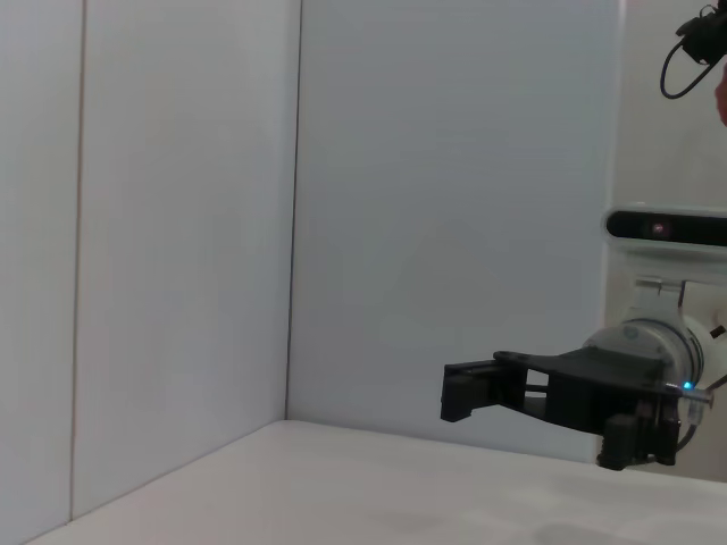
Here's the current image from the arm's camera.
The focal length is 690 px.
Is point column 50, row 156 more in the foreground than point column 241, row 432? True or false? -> True.
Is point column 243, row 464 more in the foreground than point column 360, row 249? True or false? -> True.
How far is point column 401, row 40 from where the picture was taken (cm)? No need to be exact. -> 87 centimeters.
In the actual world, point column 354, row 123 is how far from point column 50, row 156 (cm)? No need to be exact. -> 45 centimeters.
